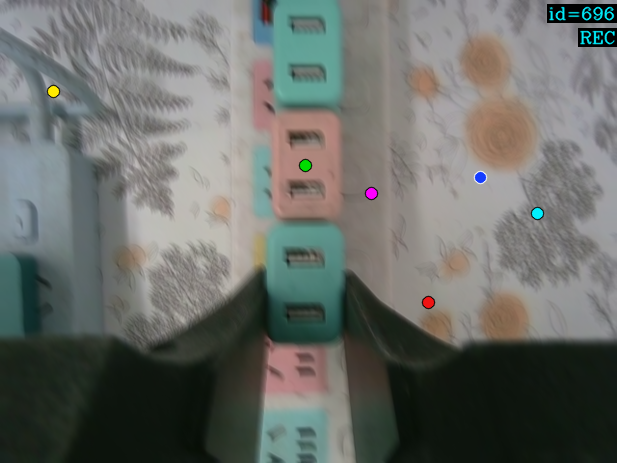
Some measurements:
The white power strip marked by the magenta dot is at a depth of 182 millimetres.
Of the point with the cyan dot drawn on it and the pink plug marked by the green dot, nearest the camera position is the pink plug marked by the green dot.
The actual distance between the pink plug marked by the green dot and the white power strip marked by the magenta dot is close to 58 millimetres.
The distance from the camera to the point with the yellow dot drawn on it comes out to 207 millimetres.
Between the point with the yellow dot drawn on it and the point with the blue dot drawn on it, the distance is 244 millimetres.
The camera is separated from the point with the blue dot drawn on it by 215 millimetres.
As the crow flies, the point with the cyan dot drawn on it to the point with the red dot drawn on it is 81 millimetres.
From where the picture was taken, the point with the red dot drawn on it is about 213 millimetres away.
